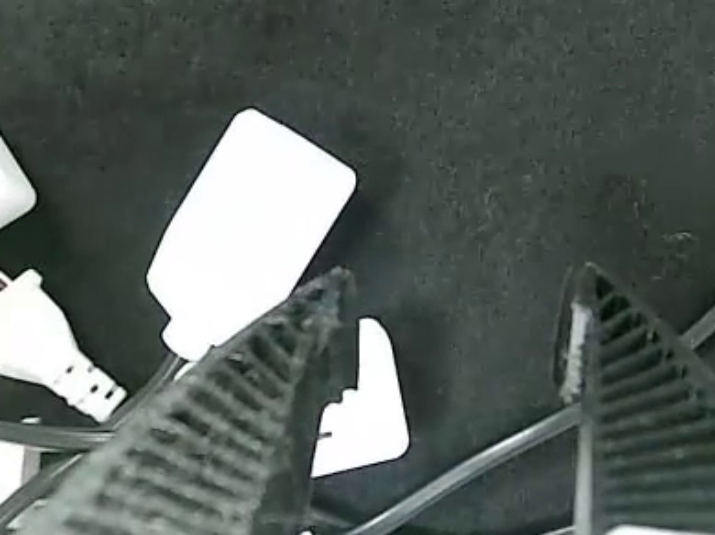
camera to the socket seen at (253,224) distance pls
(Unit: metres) 0.188 metres
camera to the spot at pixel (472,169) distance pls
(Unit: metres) 0.203 metres
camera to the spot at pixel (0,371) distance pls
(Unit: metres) 0.199 metres
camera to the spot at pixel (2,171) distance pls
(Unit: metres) 0.196 metres
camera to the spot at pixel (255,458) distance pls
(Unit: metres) 0.097 metres
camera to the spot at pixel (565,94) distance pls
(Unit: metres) 0.200 metres
